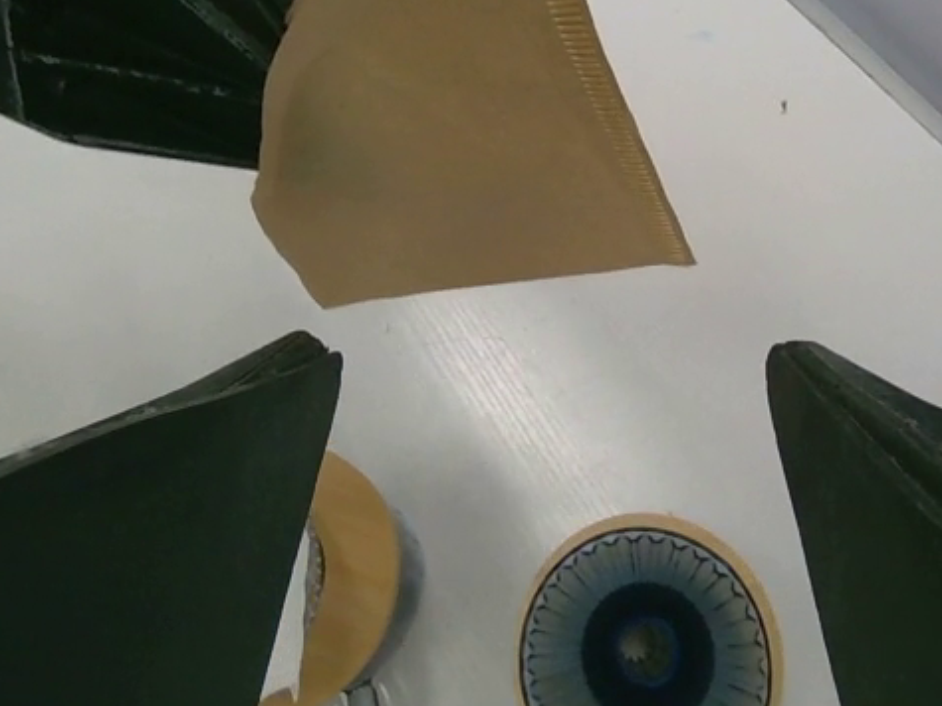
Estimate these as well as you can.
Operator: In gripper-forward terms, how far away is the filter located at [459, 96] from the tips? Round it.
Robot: 2 in
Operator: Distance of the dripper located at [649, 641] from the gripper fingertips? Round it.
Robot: 11 in
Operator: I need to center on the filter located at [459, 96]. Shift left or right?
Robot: Left
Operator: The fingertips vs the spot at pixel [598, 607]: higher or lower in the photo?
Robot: Higher
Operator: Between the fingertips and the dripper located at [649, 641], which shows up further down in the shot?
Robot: The dripper located at [649, 641]
